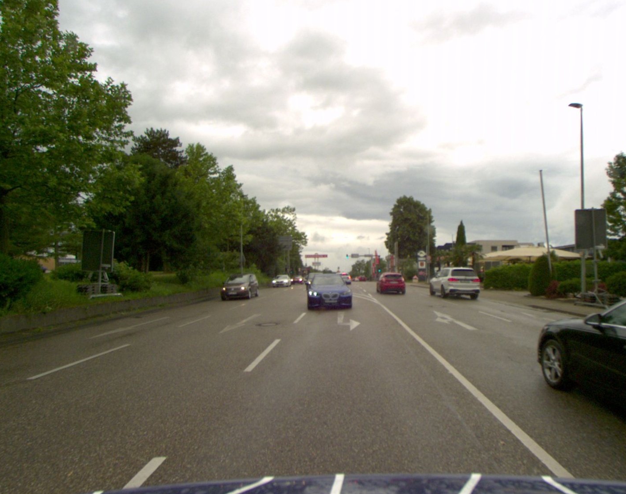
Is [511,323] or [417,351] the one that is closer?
[417,351]

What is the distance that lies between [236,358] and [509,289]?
2632 cm

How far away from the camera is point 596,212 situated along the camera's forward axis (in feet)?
50.4

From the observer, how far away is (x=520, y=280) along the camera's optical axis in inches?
1130

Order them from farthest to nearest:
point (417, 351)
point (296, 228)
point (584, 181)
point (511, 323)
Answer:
point (296, 228) → point (584, 181) → point (511, 323) → point (417, 351)

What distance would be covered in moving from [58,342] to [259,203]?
3334cm

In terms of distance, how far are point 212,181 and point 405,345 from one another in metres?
27.4

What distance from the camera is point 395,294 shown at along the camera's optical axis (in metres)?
27.3

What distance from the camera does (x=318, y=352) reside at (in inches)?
327

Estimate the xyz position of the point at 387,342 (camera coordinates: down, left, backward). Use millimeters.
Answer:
(2238, -1765, -9142)

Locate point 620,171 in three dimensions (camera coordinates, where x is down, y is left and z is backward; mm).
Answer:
(-5772, -23719, -29718)

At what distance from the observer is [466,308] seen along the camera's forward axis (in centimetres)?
1727

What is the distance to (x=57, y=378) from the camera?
7117 millimetres

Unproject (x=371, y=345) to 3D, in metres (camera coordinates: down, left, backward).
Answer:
(2.22, -1.34, -8.82)

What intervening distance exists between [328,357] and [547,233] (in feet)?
61.0

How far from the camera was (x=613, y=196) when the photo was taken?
2973 cm

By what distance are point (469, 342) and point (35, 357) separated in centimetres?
975

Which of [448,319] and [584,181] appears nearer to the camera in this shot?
[448,319]

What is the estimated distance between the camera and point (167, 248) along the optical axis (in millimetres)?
23893

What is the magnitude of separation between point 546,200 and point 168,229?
21.0 m

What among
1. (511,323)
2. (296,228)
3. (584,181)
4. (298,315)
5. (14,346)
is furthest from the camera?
(296,228)

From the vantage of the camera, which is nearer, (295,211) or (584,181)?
(584,181)

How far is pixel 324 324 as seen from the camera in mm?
12559
